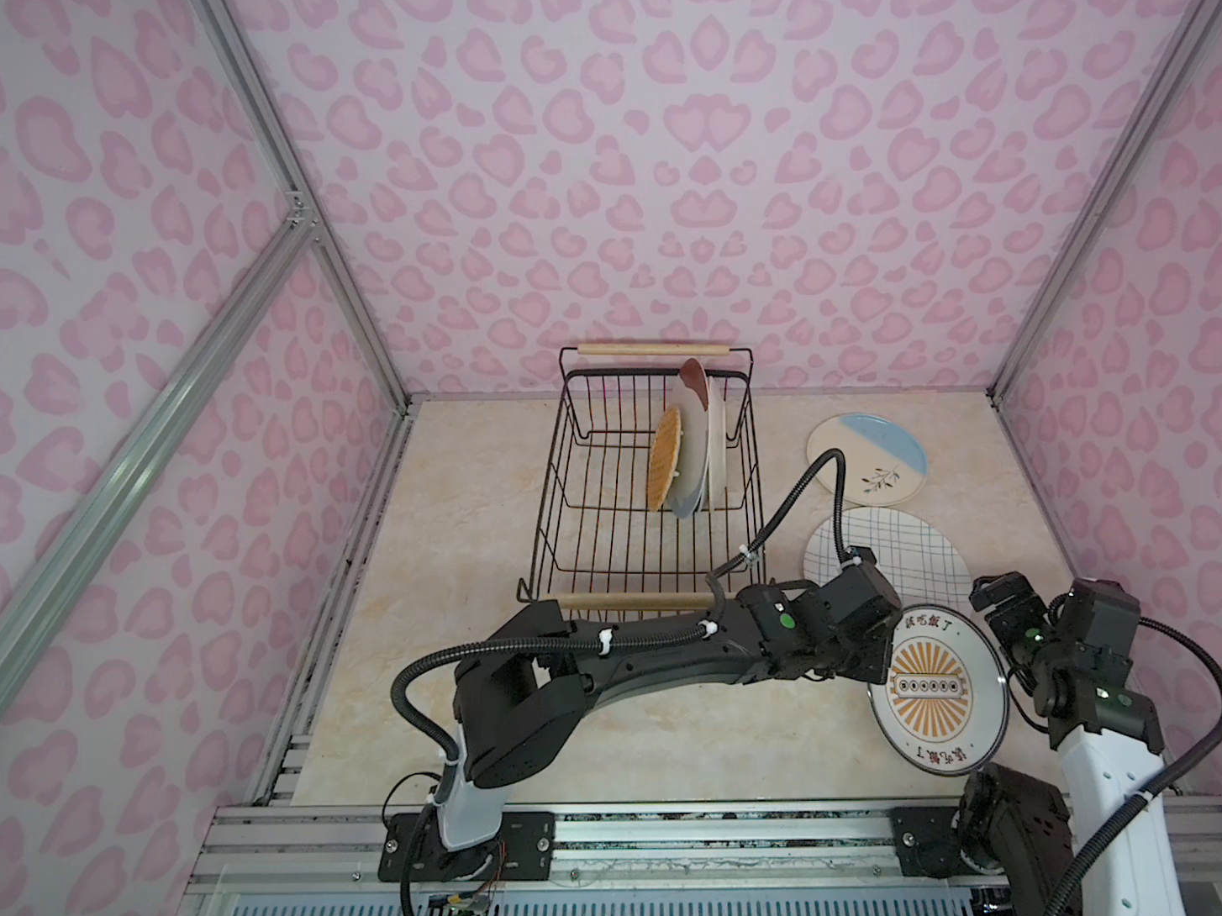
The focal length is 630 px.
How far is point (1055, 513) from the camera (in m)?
1.110
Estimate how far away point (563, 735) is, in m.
0.464
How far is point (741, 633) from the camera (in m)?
0.550
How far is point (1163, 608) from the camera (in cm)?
88.1
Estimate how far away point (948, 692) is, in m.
0.793
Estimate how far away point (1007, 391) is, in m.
1.233
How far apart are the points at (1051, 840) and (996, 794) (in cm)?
6.5
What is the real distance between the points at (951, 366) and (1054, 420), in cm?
20.4
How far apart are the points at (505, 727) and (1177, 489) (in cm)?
91.5
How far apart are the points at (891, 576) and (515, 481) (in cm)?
64.1
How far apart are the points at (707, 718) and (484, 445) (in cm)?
62.3
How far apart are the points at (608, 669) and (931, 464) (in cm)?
83.4
